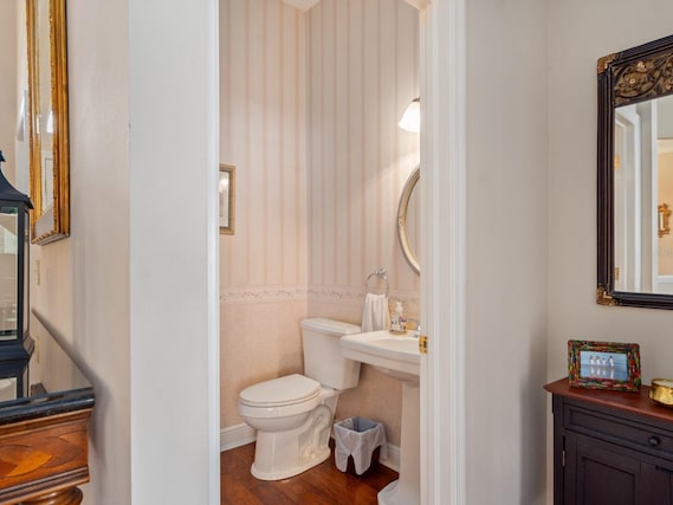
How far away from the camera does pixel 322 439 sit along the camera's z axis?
256 cm

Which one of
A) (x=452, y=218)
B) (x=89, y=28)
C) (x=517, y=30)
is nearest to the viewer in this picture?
(x=89, y=28)

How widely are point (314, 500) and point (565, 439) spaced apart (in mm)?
1245

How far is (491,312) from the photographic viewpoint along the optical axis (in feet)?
4.88

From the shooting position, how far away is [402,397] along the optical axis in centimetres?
216

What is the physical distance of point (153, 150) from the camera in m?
0.69

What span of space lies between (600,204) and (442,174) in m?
0.81

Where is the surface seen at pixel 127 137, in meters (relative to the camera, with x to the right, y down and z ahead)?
(-0.35, -0.19, 0.68)

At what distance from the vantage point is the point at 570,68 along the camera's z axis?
1802 mm

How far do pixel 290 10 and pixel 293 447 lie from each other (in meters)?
2.98

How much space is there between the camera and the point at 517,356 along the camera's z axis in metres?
1.65

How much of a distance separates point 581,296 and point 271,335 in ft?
6.19

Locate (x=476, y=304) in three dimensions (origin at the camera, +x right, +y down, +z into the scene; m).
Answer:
(0.48, 0.18, 1.41)

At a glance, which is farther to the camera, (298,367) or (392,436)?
(298,367)

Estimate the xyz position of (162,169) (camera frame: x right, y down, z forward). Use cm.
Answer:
(-31, -15, 70)

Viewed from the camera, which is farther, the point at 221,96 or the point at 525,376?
the point at 221,96

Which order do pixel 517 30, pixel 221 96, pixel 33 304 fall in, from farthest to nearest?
pixel 221 96
pixel 33 304
pixel 517 30

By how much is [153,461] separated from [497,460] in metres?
1.31

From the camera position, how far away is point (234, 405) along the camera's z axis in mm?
2701

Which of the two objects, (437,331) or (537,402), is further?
(537,402)

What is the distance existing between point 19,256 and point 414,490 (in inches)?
73.9

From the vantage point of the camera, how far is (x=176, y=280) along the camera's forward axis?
72cm

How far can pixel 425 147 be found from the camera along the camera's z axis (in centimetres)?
140
